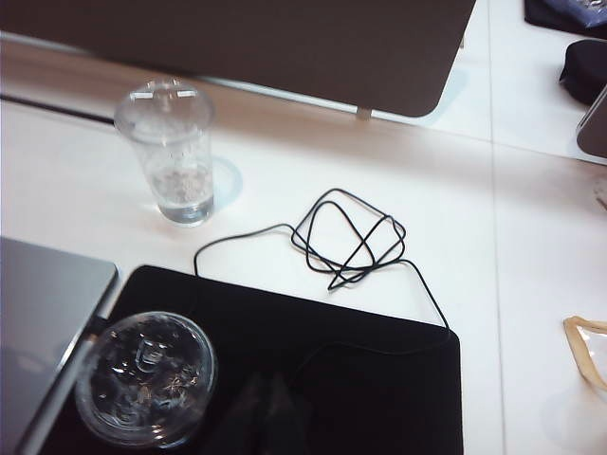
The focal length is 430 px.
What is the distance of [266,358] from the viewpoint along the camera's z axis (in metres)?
0.427

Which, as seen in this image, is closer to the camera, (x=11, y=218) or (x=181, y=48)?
(x=11, y=218)

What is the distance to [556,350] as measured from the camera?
45.6 centimetres

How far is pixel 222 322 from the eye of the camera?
1.469 ft

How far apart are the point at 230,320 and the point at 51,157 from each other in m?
0.347

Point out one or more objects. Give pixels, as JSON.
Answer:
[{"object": "thin black cable", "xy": [351, 237]}]

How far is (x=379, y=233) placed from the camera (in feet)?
1.761

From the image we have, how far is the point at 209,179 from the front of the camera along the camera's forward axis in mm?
491

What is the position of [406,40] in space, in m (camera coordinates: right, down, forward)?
(0.124, -0.236, 0.551)

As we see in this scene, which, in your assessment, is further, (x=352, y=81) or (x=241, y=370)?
(x=352, y=81)

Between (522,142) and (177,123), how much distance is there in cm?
51.3

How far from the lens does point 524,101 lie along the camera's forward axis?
72.6 centimetres

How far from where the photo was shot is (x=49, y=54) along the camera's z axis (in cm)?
71.6

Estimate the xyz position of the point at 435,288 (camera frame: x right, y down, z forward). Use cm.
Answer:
(14.5, 7.1, 49.3)

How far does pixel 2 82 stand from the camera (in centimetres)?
66.5

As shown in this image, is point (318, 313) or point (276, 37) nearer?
point (318, 313)

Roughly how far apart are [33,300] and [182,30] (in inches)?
16.23

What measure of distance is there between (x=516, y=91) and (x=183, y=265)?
2.041ft
